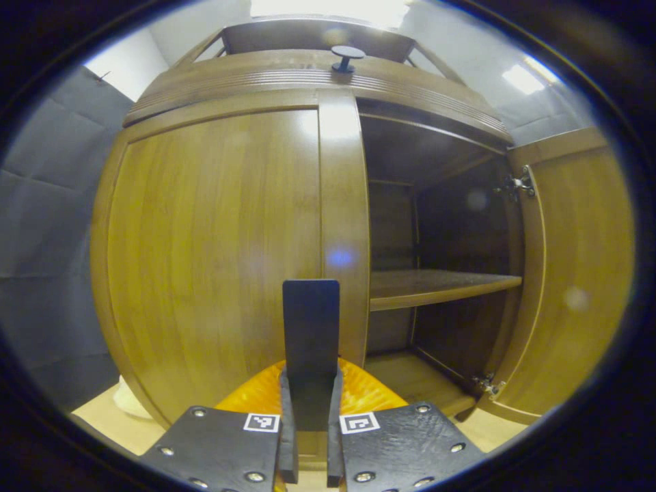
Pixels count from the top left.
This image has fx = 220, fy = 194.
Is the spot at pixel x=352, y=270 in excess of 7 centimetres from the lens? Yes
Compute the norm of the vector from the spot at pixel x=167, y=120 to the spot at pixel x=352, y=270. Around 23.4 centimetres
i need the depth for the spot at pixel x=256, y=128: Around 14.9 centimetres
